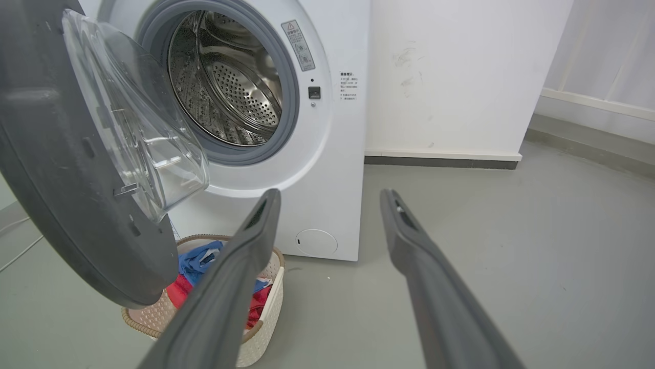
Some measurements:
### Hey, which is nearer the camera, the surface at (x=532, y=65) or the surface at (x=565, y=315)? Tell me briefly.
The nearer one is the surface at (x=565, y=315).

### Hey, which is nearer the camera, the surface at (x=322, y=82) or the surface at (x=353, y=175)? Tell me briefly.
The nearer one is the surface at (x=322, y=82).

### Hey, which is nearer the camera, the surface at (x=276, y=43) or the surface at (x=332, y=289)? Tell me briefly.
The nearer one is the surface at (x=276, y=43).

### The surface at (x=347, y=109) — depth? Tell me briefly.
It's 45.4 centimeters away.

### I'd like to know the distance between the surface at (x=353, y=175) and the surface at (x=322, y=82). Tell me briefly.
About 19.2 centimeters apart.

